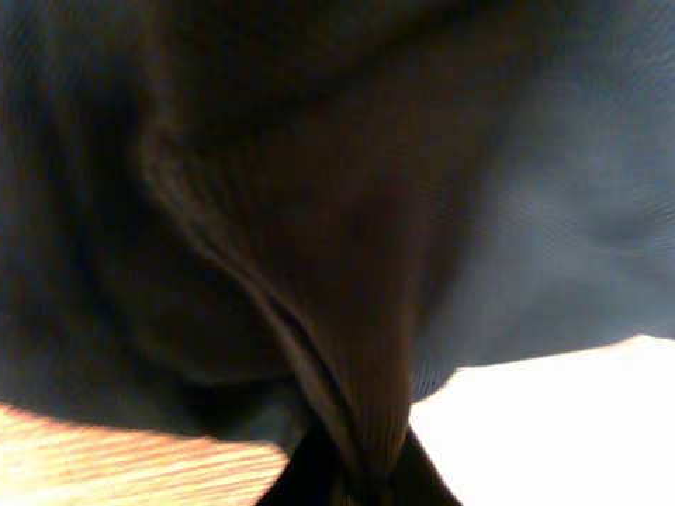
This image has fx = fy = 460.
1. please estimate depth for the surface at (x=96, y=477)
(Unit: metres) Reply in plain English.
Somewhere near 0.132 meters.
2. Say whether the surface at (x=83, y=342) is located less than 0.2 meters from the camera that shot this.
Yes
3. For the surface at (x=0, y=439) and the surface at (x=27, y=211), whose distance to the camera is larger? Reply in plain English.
The surface at (x=0, y=439), it's more distant.
